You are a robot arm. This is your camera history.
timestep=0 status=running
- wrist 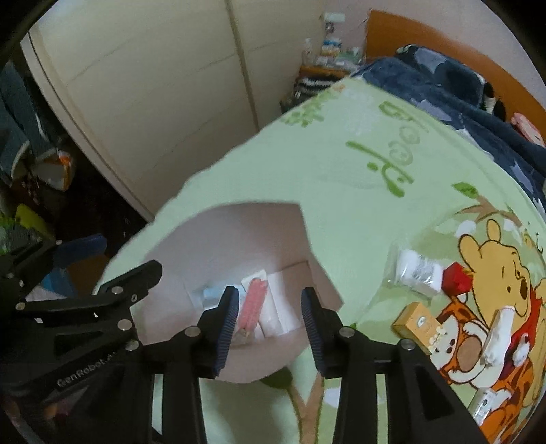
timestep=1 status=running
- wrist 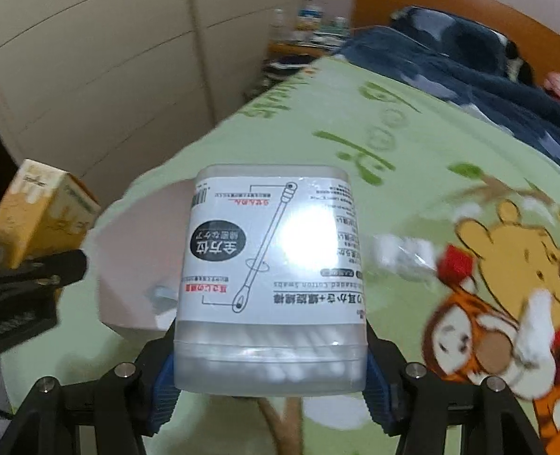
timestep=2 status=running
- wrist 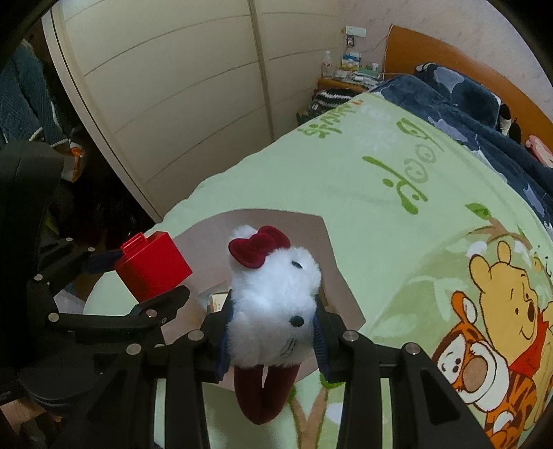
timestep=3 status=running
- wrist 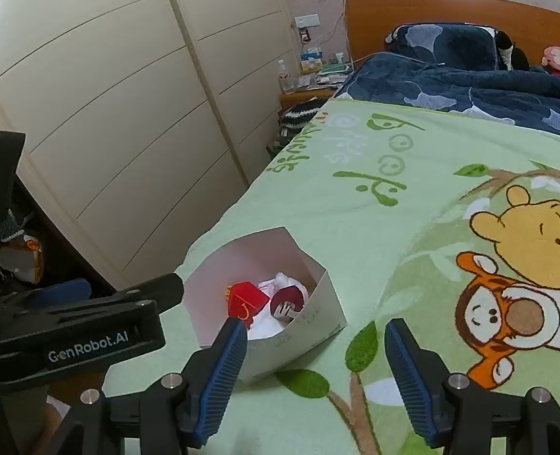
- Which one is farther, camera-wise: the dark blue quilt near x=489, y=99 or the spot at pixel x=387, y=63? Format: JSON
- {"estimate": "spot at pixel x=387, y=63"}
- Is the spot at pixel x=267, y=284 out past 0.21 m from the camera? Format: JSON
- {"estimate": true}
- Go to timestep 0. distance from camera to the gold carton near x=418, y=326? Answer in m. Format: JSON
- {"estimate_m": 0.227}
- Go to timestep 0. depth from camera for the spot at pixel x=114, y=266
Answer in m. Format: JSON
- {"estimate_m": 0.386}
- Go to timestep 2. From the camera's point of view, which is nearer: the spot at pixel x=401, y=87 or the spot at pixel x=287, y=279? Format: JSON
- {"estimate": "spot at pixel x=287, y=279"}
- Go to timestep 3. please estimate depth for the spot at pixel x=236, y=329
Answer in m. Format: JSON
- {"estimate_m": 0.117}
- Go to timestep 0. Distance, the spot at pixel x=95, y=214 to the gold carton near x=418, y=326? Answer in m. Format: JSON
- {"estimate_m": 1.505}
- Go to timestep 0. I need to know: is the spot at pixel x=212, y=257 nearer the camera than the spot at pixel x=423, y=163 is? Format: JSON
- {"estimate": true}
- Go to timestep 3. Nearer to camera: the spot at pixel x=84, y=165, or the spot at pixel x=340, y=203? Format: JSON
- {"estimate": "spot at pixel x=340, y=203"}
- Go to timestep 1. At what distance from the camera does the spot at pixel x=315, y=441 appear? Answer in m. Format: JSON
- {"estimate_m": 0.274}
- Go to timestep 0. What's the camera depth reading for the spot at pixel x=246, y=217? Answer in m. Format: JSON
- {"estimate_m": 0.221}
